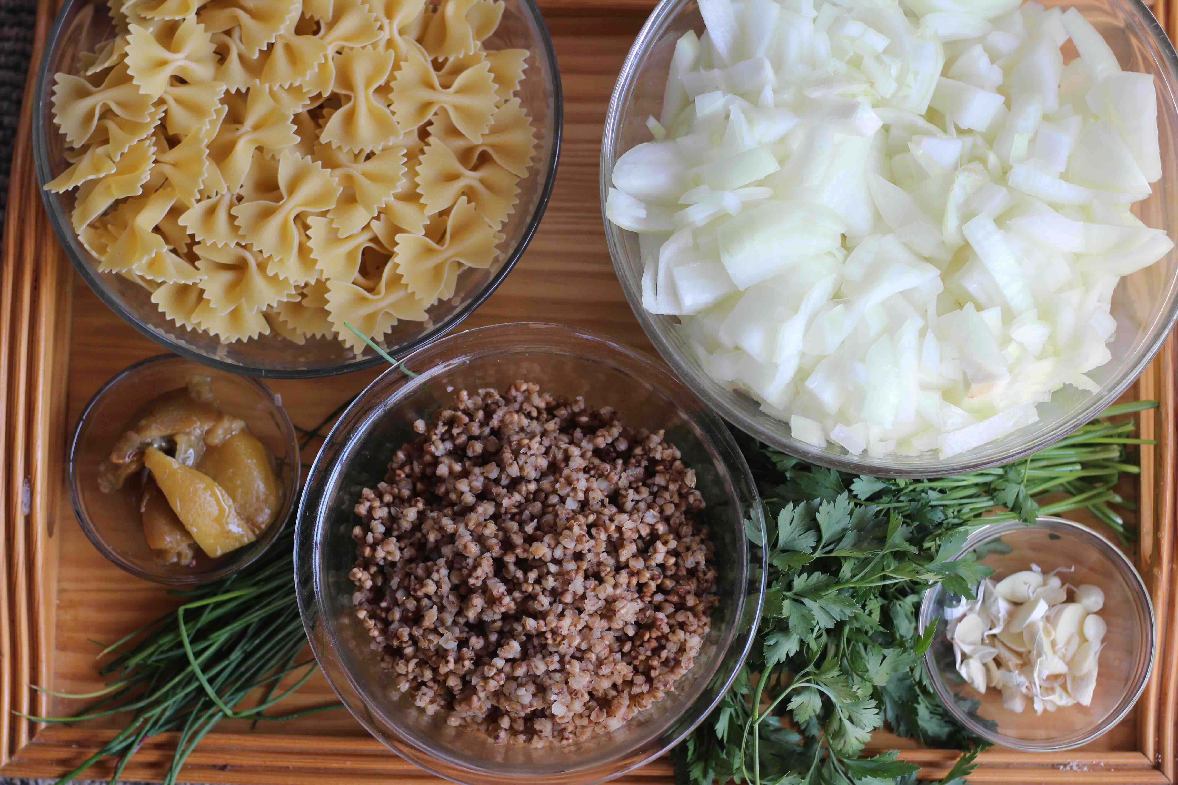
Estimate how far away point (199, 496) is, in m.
0.659
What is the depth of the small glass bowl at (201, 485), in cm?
68.7
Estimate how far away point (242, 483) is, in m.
0.672
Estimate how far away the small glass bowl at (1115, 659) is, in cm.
68.8
